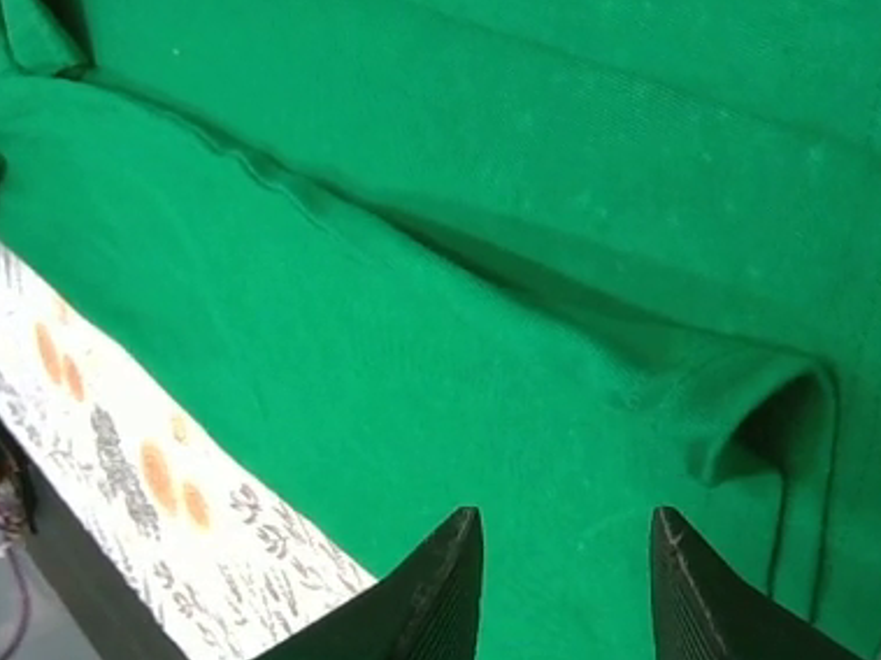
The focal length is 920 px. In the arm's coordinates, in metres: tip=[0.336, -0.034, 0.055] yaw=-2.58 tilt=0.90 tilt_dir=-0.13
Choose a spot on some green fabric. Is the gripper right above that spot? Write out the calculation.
Green fabric: pixel (579, 189)
Going straight down, the gripper lands at: (719, 454)
Gap right in the picture ≈ -0.036 m
Gap up in the picture ≈ 0.048 m
Picture right, in the arm's axes = (cos(yaw), sin(yaw)) = (cos(-2.58), sin(-2.58)) = (-0.846, -0.533)
Picture up, in the arm's axes = (-sin(yaw), cos(yaw)) = (0.533, -0.846)
Move = gap right × picture right + gap up × picture up = -0.036 × (-0.846, -0.533) + 0.048 × (0.533, -0.846) = (0.056, -0.021) m
Target = tip + move = (0.336, -0.034) + (0.056, -0.021) = (0.392, -0.055) m
Length of the move = √(0.056² + (-0.021)²) = 0.060 m
Lined up (within 0.02 m)? 0.060 ≥ 0.02, so no
